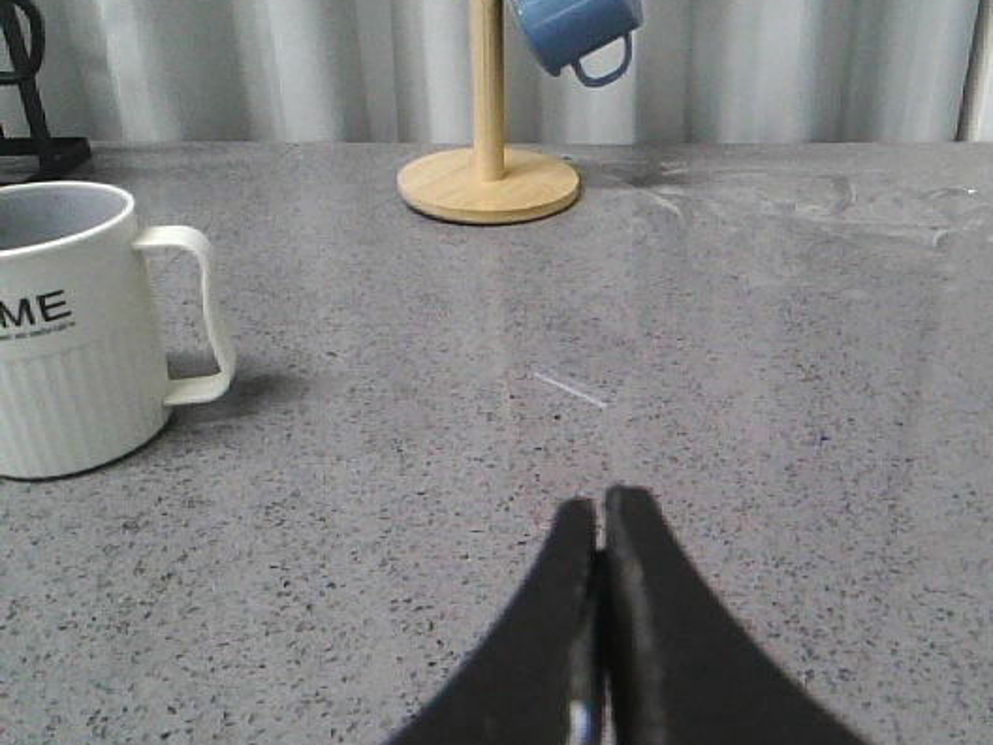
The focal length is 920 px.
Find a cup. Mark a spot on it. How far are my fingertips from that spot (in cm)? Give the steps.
Where the fingertips would meet: pixel (614, 565), depth ≈ 11.7 cm
Cup: pixel (89, 392), depth ≈ 34.4 cm
Forward = object depth − fingertip depth = 34.4 − 11.7 = 22.7 cm
Right of the fingertips ≈ -19.3 cm
Down from the fingertips ≈ -0.3 cm
Total distance = √(forward² + right² + down²) = √(22.7² + (-19.3)² + (-0.3)²) = 29.8 cm
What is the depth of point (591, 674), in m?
0.080
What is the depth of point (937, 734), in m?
0.252
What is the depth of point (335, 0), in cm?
73.1
